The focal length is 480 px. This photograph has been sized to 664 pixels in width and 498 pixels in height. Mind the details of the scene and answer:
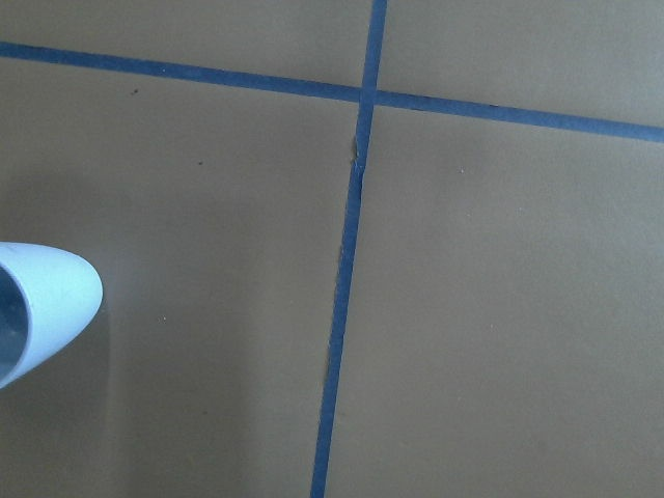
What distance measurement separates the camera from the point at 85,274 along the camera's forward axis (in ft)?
1.02

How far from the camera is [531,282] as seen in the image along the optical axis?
34.8cm

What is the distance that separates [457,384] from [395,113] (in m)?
0.20

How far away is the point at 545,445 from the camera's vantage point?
1.169ft

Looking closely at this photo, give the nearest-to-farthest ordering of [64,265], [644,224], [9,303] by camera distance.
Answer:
[64,265] < [9,303] < [644,224]

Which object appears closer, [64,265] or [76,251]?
[64,265]

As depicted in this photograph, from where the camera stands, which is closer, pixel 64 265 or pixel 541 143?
pixel 64 265

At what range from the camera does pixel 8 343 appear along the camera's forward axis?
0.30 m

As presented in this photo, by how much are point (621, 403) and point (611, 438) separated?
0.091 feet

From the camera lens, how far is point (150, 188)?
1.098 feet

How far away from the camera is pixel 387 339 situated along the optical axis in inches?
13.67

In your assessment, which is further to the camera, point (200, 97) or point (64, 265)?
point (200, 97)

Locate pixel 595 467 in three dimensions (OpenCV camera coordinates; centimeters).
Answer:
(19.7, 16.5, 35.9)

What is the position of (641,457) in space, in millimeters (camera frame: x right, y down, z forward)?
(233, 158, 360)

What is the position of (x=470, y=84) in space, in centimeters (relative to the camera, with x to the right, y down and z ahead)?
(9.6, -11.4, 33.7)

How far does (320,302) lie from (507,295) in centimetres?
13.6

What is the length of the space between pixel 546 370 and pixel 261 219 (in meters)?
0.23

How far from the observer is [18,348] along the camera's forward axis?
0.989 feet

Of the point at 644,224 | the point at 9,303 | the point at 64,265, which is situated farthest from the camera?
the point at 644,224

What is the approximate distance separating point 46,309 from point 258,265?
0.442ft

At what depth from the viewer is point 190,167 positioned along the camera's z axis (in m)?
0.33

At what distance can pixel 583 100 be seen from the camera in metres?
0.34

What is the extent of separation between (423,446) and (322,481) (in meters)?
0.08
